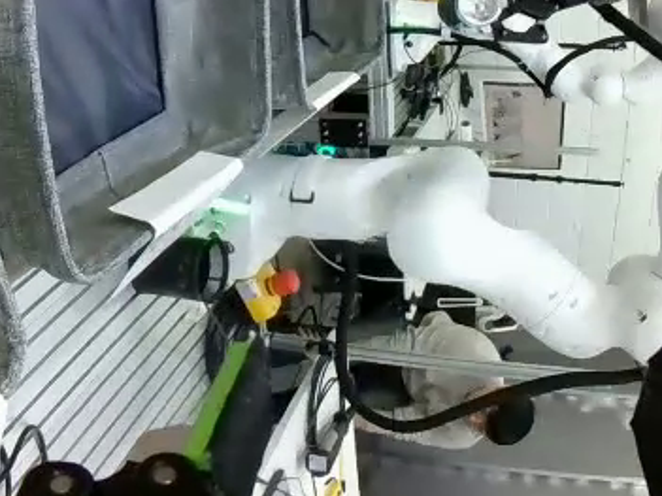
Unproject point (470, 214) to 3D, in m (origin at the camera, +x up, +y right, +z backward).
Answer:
(0.040, 0.166, -0.805)

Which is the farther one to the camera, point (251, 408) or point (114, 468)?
point (114, 468)

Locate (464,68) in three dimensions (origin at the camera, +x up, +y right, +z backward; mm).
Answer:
(728, 538, -2676)

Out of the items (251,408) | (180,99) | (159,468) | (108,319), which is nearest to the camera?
(159,468)

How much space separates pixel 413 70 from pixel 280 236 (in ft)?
4.252

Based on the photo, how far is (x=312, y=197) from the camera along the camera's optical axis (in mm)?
889

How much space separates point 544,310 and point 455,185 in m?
0.187

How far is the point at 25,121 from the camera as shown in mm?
338

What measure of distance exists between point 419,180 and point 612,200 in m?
2.930

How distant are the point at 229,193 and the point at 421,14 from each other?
118.3cm

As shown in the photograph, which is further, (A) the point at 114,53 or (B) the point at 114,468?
(B) the point at 114,468

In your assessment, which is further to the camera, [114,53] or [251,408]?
[114,53]

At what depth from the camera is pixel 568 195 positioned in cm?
348.8

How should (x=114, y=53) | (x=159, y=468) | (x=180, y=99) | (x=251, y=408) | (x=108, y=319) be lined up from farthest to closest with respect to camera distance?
(x=108, y=319)
(x=180, y=99)
(x=114, y=53)
(x=251, y=408)
(x=159, y=468)

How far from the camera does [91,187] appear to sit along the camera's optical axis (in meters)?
0.503

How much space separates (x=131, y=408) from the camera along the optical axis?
2.792 ft

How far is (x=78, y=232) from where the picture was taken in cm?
45.7

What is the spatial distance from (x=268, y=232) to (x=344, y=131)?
117.7cm

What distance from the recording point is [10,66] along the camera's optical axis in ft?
1.066

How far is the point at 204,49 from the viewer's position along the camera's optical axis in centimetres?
59.2

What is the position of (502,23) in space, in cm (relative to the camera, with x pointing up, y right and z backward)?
(26.2, 19.8, -75.2)

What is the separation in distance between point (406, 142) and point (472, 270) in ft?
4.485

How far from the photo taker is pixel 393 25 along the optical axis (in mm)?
1839
